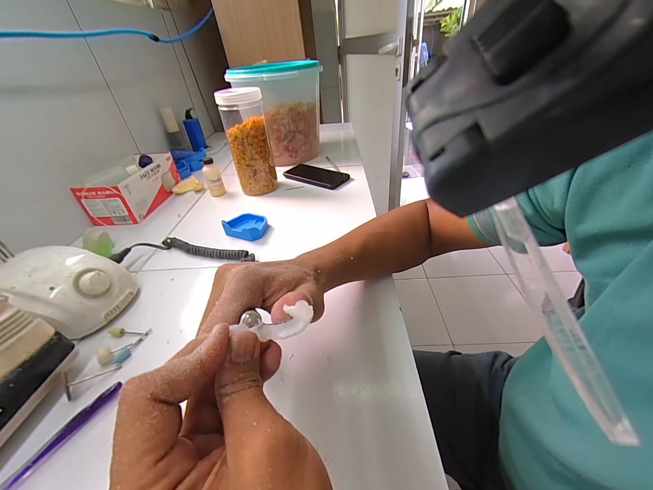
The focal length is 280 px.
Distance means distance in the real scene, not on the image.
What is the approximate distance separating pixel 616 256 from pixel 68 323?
55.5cm

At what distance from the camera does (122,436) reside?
0.11 metres

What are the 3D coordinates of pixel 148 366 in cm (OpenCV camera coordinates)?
(-20.0, 13.7, 31.0)

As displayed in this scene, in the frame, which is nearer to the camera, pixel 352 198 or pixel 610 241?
pixel 610 241

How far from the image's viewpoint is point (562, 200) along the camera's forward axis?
0.804 ft

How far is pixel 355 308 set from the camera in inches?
13.96

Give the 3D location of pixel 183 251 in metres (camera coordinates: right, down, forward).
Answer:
(-0.245, 0.011, 0.473)

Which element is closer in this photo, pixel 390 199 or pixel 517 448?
pixel 517 448

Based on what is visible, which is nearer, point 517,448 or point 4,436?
point 4,436

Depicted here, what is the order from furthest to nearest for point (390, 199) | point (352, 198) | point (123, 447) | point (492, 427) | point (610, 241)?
point (390, 199) > point (352, 198) > point (492, 427) > point (610, 241) > point (123, 447)

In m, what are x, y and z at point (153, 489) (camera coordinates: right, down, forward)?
(-0.066, 0.094, 0.106)

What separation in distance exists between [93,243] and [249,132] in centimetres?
34.5

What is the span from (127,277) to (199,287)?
0.10 meters

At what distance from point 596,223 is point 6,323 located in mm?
447

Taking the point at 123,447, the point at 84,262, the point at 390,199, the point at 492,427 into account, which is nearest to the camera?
the point at 123,447

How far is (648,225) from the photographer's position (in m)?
0.19

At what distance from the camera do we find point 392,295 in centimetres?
36.6

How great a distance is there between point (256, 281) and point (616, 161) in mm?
292

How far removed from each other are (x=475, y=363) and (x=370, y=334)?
30.2 centimetres

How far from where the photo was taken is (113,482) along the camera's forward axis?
106 mm

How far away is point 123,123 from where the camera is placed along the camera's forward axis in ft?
2.31

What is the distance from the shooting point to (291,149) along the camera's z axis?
2.513ft

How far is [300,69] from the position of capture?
2.114ft
